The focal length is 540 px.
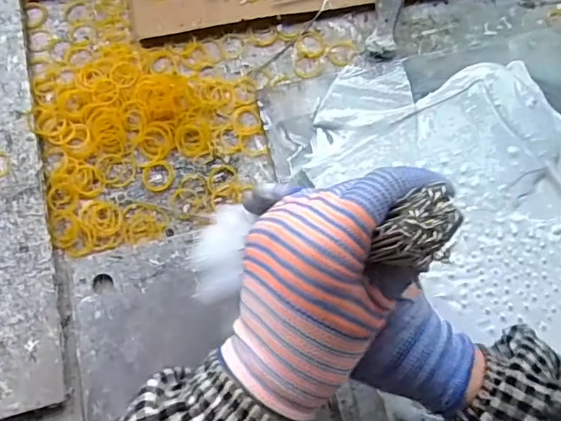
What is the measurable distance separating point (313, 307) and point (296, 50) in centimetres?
36.6

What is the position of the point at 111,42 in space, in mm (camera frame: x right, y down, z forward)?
(-176, -175, 546)

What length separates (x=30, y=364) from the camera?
44.0 centimetres

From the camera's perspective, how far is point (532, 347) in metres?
0.344

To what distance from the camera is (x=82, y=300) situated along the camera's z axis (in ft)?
1.530

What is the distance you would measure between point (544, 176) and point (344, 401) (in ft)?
0.892

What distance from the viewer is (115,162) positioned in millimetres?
509

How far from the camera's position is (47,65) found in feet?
1.764

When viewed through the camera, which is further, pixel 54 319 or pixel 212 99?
pixel 212 99

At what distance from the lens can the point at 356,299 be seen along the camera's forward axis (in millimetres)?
254

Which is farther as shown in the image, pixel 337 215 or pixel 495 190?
pixel 495 190

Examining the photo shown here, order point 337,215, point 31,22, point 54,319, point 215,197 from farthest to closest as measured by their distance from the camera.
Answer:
1. point 31,22
2. point 215,197
3. point 54,319
4. point 337,215

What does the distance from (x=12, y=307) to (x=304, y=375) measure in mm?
310

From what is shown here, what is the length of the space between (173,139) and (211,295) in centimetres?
20.4

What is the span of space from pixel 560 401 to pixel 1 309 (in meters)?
0.421

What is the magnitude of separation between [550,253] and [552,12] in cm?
26.2

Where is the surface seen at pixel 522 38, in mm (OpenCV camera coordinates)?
(249, -178, 555)

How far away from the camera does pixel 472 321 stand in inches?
18.20

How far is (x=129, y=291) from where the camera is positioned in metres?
0.467

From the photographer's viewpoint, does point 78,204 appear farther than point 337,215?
Yes

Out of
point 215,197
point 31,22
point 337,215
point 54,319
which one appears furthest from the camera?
point 31,22

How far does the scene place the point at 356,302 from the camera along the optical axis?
0.255 m

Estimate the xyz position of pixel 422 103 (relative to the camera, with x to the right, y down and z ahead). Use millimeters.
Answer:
(138, -105, 527)
